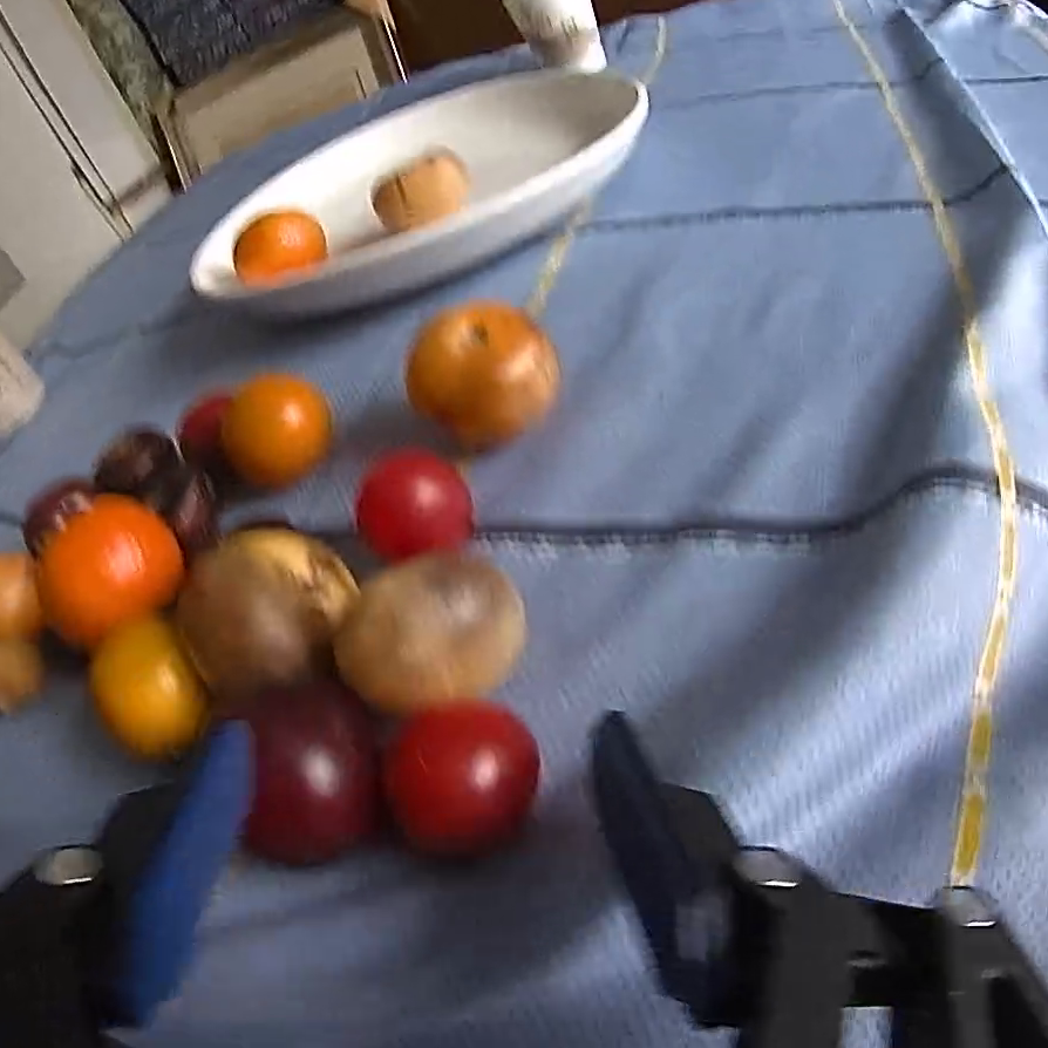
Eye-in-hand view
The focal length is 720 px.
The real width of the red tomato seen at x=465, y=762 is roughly 1.1 inches.
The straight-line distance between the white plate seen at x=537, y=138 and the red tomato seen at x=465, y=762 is 14.8 inches.
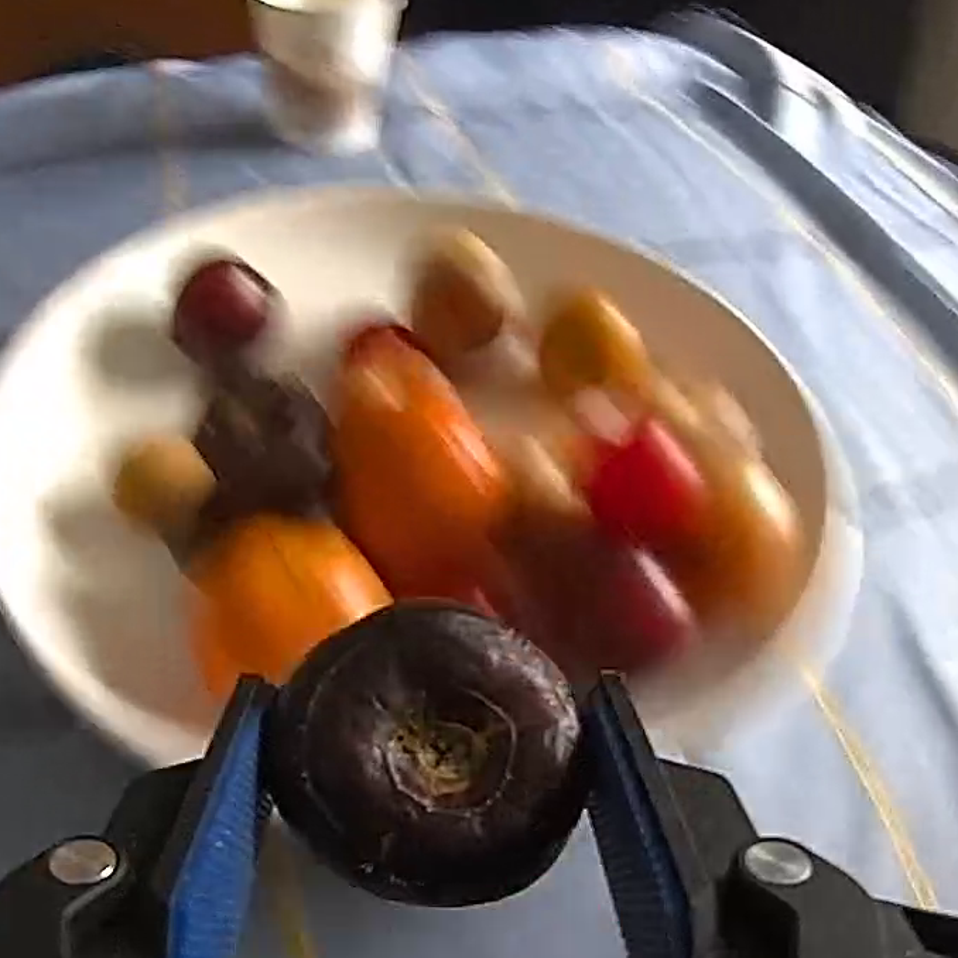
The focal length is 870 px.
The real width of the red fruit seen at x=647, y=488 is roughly 1.1 inches.
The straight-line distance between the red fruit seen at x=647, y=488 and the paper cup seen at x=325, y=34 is 12.1 inches.
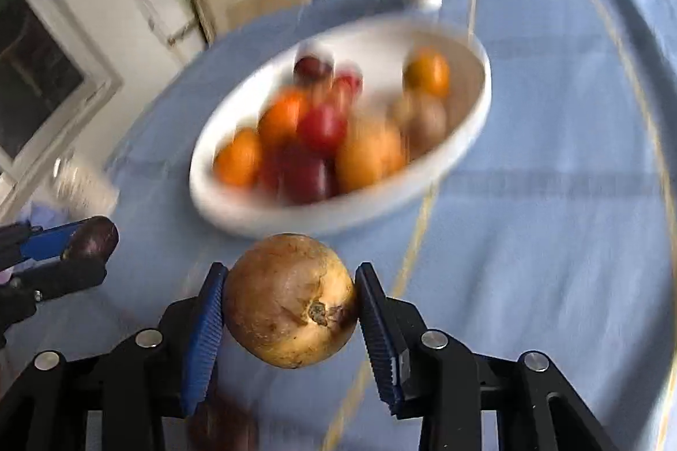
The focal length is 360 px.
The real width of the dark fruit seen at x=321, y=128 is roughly 1.0 inches.
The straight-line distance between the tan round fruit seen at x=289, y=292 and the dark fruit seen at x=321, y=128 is 4.9 inches.
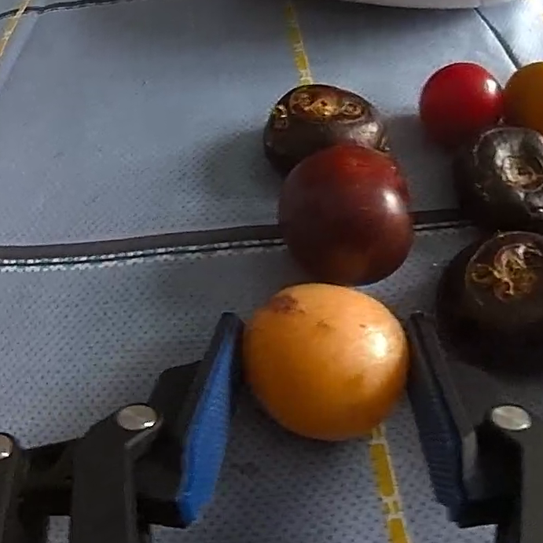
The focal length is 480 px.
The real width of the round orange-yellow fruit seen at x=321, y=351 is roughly 1.5 inches.
